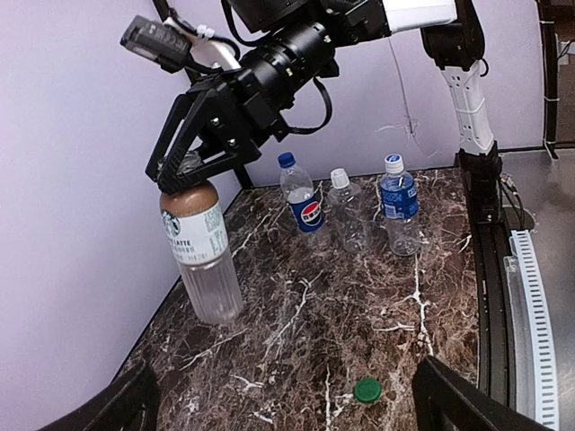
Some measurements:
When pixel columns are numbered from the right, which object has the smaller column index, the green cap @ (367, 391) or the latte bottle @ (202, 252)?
the green cap
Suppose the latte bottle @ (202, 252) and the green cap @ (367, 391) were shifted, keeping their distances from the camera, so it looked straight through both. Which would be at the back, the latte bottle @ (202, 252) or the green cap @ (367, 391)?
the green cap
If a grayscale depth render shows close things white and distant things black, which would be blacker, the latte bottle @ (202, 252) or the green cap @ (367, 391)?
the green cap
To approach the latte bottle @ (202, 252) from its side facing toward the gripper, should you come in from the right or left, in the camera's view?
right
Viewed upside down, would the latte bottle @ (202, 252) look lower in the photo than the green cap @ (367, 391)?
yes
